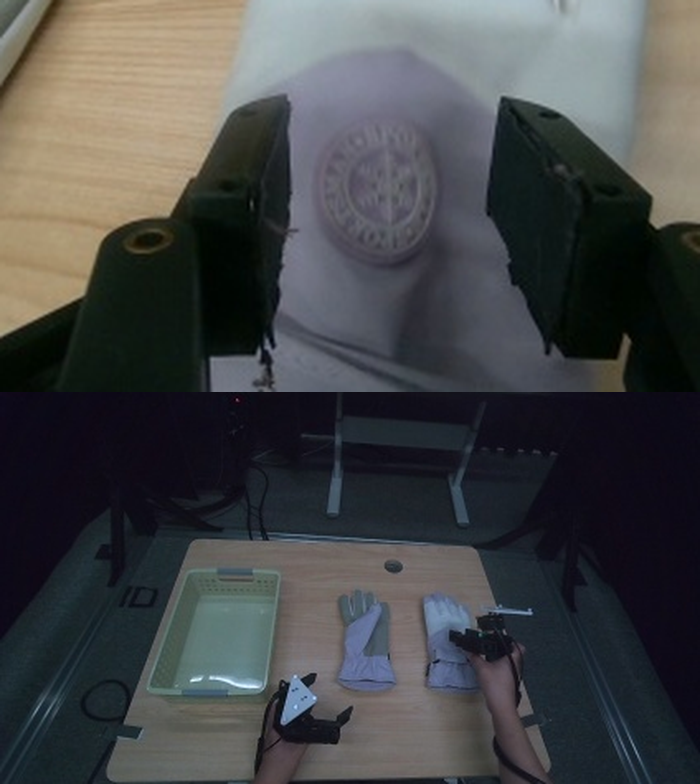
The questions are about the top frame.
- the round badge @ (379,190) real width: 2 cm
- distance from camera to the round badge @ (379,190): 10 cm
